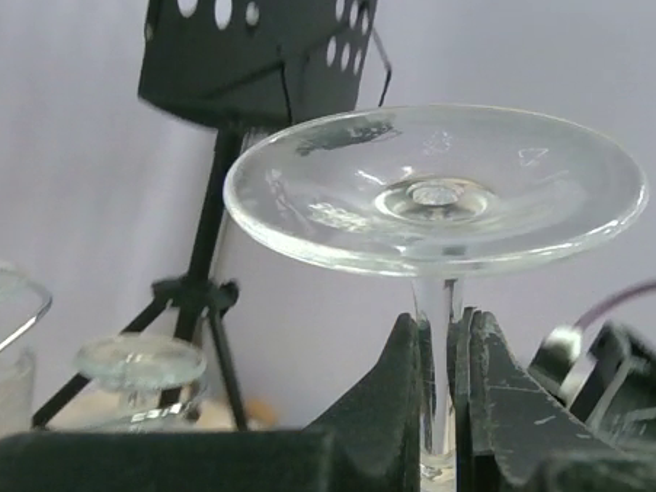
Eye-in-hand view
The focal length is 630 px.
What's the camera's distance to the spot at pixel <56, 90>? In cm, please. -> 69.0 cm
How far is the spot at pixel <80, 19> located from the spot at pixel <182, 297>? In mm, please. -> 308 mm
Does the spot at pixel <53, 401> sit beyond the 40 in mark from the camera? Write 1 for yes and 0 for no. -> 0
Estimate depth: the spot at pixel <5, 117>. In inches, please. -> 25.9 in
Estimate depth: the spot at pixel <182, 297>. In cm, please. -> 59.4 cm
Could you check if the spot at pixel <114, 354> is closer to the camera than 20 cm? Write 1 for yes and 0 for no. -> 0
